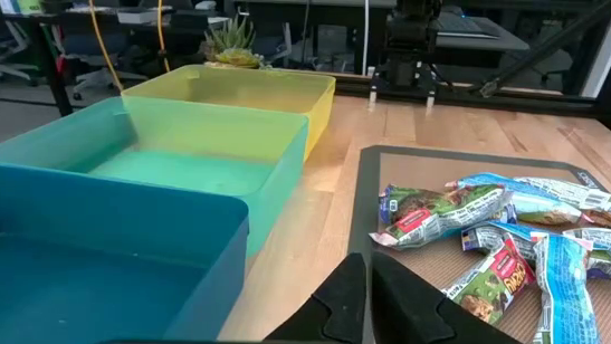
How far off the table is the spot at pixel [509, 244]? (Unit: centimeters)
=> 2.4 cm
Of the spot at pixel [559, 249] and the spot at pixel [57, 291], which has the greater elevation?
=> the spot at pixel [559, 249]
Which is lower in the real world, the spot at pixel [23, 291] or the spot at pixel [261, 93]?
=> the spot at pixel [23, 291]
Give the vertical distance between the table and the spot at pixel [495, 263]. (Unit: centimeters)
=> 2.6 cm
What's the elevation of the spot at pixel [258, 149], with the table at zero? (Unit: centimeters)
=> 2.1 cm
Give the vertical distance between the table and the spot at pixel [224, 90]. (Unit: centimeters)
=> 3.5 cm
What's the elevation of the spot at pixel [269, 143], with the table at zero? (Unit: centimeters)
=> 3.0 cm
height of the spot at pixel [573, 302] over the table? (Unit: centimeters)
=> 2.3 cm
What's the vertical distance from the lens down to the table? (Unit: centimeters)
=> 20.4 cm
